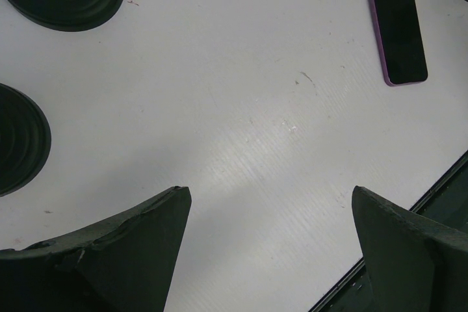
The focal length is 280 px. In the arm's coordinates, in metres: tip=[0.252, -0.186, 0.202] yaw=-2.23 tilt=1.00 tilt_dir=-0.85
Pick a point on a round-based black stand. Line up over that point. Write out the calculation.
Round-based black stand: pixel (20, 125)
Where the gripper would land: (226, 189)
Offset right in the picture ≈ -0.199 m
Offset up in the picture ≈ 0.062 m
Picture right, in the arm's axes = (cos(yaw), sin(yaw)) = (cos(-2.23), sin(-2.23)) = (-0.612, -0.790)
Picture up, in the arm's axes = (-sin(yaw), cos(yaw)) = (0.790, -0.612)
Move = offset right × picture right + offset up × picture up = -0.199 × (-0.612, -0.790) + 0.062 × (0.790, -0.612) = (0.171, 0.119) m
Goal = tip + move = (0.252, -0.186) + (0.171, 0.119) = (0.423, -0.067) m
Length of the move = √(0.171² + 0.119²) = 0.208 m
Lined up before moving (within 0.02 m)? 0.208 ≥ 0.02, so no
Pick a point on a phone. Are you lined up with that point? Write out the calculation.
Phone: pixel (393, 12)
Where the gripper would land: (226, 189)
Offset right in the picture ≈ 0.230 m
Offset up in the picture ≈ 0.247 m
Picture right, in the arm's axes = (cos(yaw), sin(yaw)) = (cos(-2.23), sin(-2.23)) = (-0.612, -0.790)
Picture up, in the arm's axes = (-sin(yaw), cos(yaw)) = (0.790, -0.612)
Move = offset right × picture right + offset up × picture up = 0.230 × (-0.612, -0.790) + 0.247 × (0.790, -0.612) = (0.054, -0.333) m
Goal = tip + move = (0.252, -0.186) + (0.054, -0.333) = (0.306, -0.519) m
Length of the move = √(0.054² + (-0.333)²) = 0.337 m
Lined up (within 0.02 m)? 0.337 ≥ 0.02, so no
